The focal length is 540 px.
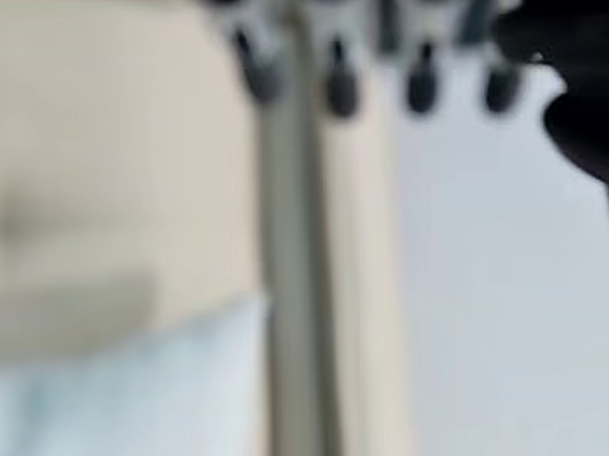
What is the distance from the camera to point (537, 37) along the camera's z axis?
78 mm

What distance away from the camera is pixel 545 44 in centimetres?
7.8

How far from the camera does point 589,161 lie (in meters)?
0.089

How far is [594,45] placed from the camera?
0.071m
